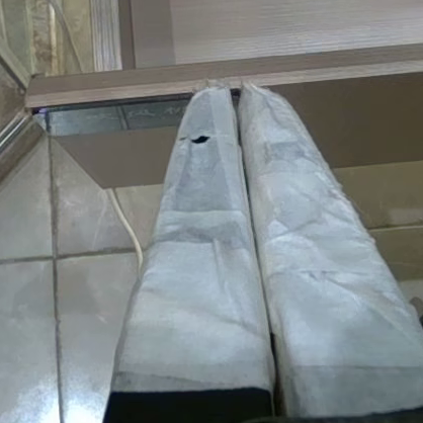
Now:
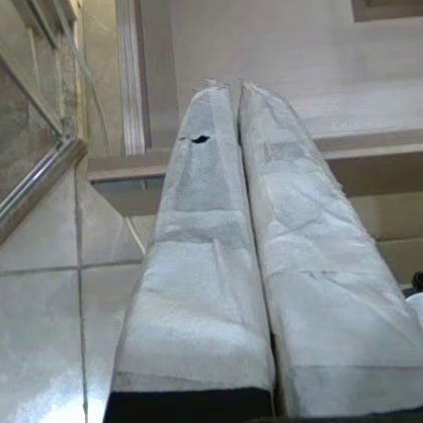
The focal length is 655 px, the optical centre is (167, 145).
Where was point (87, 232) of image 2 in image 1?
[64, 214]
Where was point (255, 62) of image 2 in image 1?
out of view
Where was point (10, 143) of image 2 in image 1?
out of view
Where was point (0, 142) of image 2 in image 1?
out of view
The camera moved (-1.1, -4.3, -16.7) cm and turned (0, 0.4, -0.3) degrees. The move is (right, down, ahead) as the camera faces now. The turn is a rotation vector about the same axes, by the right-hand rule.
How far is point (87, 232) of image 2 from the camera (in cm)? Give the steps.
Same point in image 1: (64, 214)
Lens distortion: small
Without the rotation = (64, 214) rotated by (0, -0.4, 0.3) degrees = (59, 214)
Shift in x = 59 - 87 = -28 px
Pixels from centre = 59 - 167 = -108 px
Depth = (focal length × move right - pixels from centre × move ahead) / shift = (655 × (-1.1) - (-108) × (-16.7)) / (-28) = (-720.5 - 1803.6) / (-28) = -2524.1 / (-28) = 90.1 cm
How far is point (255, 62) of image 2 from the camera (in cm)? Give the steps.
Same point in image 1: out of view, so can't triangulate
Depth ≈ 69.3 cm
